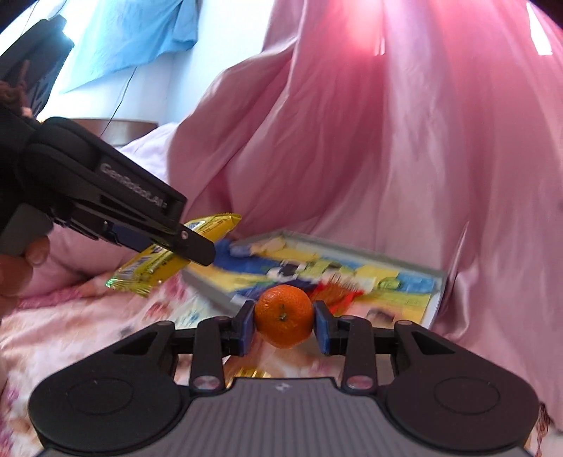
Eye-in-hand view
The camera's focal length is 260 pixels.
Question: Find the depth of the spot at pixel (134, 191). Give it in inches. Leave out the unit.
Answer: 3.9

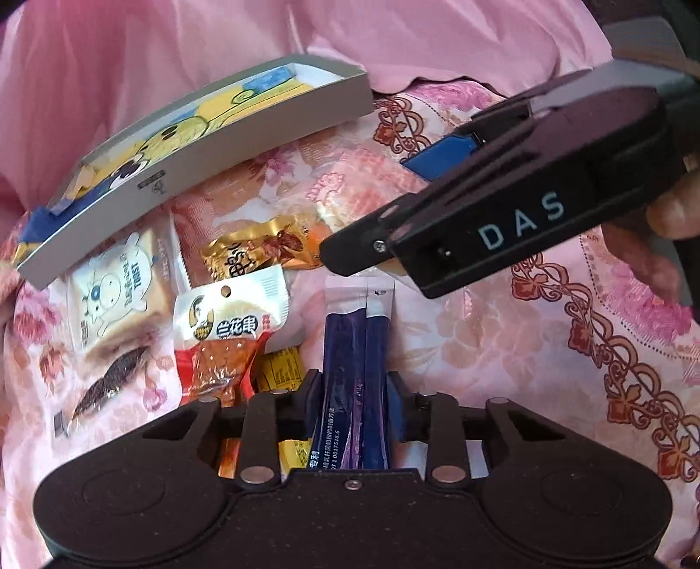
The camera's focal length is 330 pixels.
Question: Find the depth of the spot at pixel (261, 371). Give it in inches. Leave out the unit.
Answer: 6.9

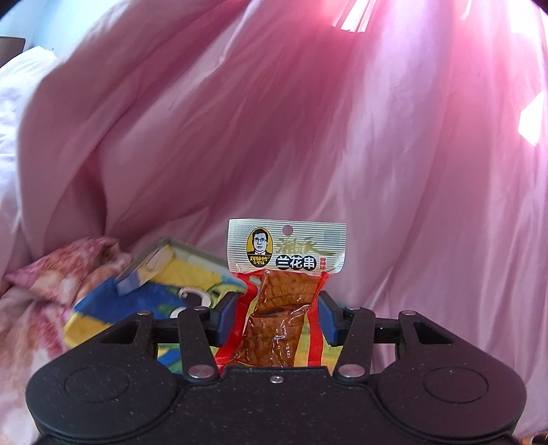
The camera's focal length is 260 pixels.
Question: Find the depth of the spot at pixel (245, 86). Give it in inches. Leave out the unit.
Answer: 13.4

